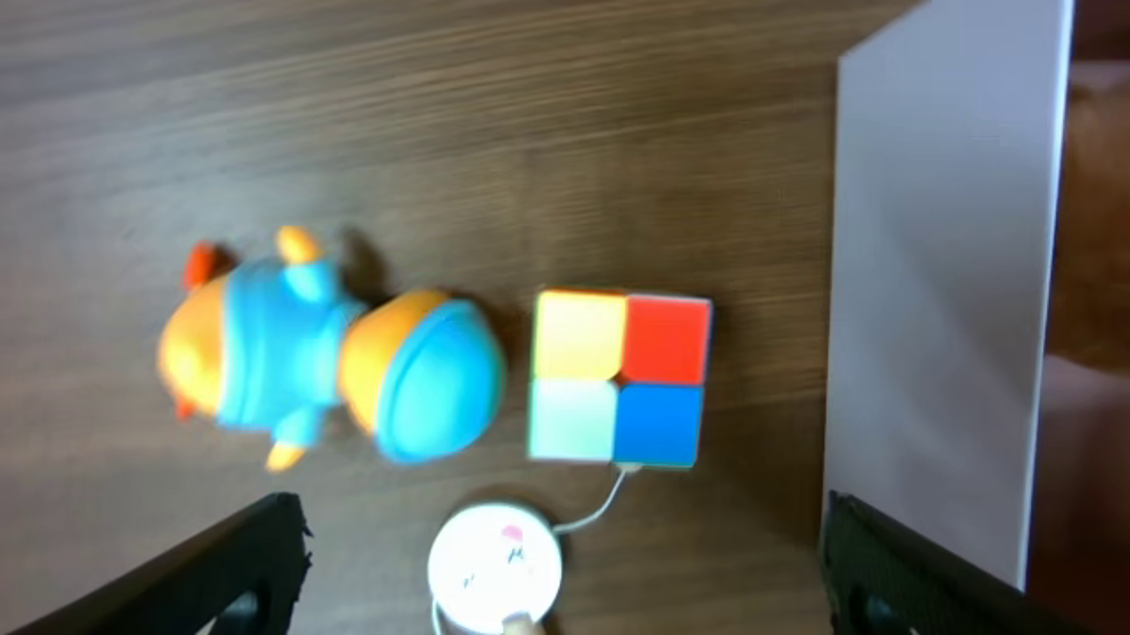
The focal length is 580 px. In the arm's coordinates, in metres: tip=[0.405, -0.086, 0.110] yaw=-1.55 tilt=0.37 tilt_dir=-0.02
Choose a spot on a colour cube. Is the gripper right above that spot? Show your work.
Colour cube: pixel (622, 343)
Where the gripper would land: (558, 415)
Offset right in the image ~ 0.017 m
Offset up in the image ~ 0.021 m
Image right, in the arm's axes = (cos(yaw), sin(yaw)) = (cos(-1.55), sin(-1.55)) = (0.021, -1.000)
Image up, in the arm's axes = (-sin(yaw), cos(yaw)) = (1.000, 0.021)
Move = offset right * image right + offset up * image up = 0.017 * (0.021, -1.000) + 0.021 * (1.000, 0.021) = (0.021, -0.017) m
Target = tip + move = (0.405, -0.086) + (0.021, -0.017) = (0.426, -0.103) m
Distance to move = sqrt(0.021**2 + (-0.017)**2) = 0.027 m
Lined up (within 0.02 m)? 0.027 >= 0.02, so no
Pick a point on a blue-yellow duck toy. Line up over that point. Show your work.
Blue-yellow duck toy: pixel (276, 350)
Where the gripper would land: (558, 415)
Offset right in the image ~ -0.084 m
Offset up in the image ~ 0.017 m
Image right, in the arm's axes = (cos(yaw), sin(yaw)) = (cos(-1.55), sin(-1.55)) = (0.021, -1.000)
Image up, in the arm's axes = (-sin(yaw), cos(yaw)) = (1.000, 0.021)
Move = offset right * image right + offset up * image up = -0.084 * (0.021, -1.000) + 0.017 * (1.000, 0.021) = (0.015, 0.084) m
Target = tip + move = (0.405, -0.086) + (0.015, 0.084) = (0.420, -0.002) m
Distance to move = sqrt(0.015**2 + 0.084**2) = 0.085 m
Already lined up (within 0.02 m)? 0.085 >= 0.02, so no
